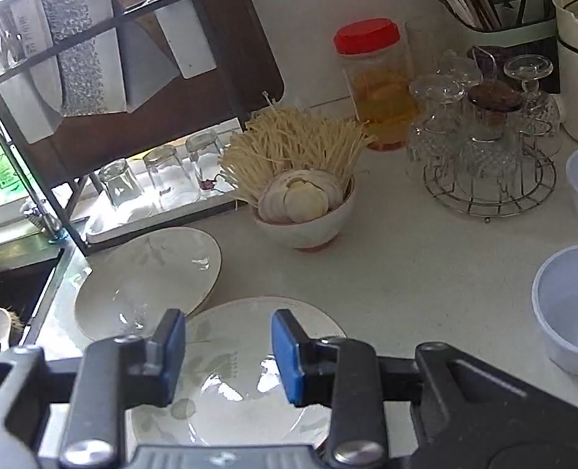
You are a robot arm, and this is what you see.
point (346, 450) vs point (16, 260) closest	point (346, 450)
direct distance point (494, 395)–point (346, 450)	3.4 cm
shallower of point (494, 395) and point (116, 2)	point (494, 395)
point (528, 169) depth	50.5 cm
